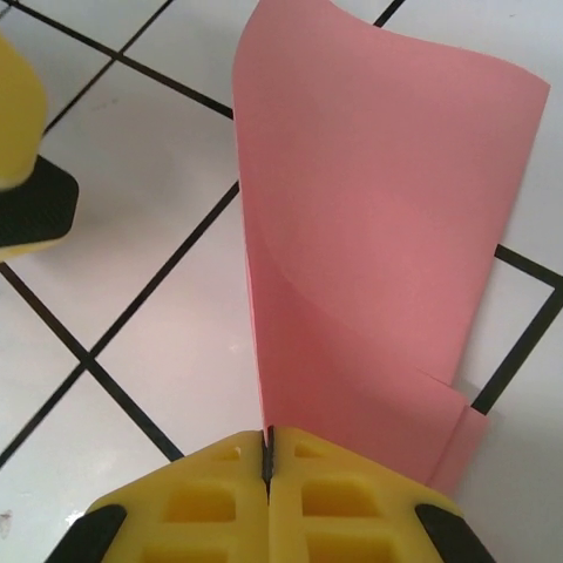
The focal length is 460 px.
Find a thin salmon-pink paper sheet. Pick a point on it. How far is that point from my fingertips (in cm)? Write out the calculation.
Where the fingertips would meet: at (269, 457), depth ≈ 9.3 cm
Thin salmon-pink paper sheet: at (385, 141), depth ≈ 14.8 cm
Ahead = object depth - fingertip depth = 14.8 - 9.3 = 5.5 cm
Right of the fingertips ≈ 3.8 cm
Down from the fingertips ≈ -8.1 cm
Total distance = sqrt(ahead^2 + right^2 + down^2) = sqrt(5.5^2 + 3.8^2 + (-8.1)^2) = 10.5 cm
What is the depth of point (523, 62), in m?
0.146
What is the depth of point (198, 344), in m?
0.142
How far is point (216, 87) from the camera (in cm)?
18.3
